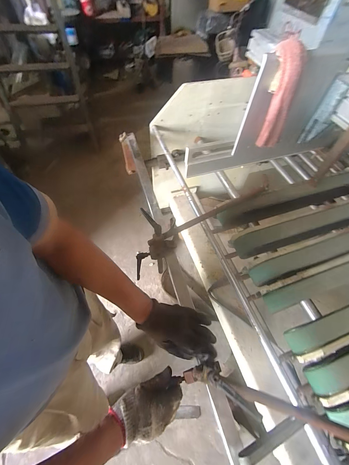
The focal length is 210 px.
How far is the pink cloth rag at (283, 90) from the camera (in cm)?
51.2
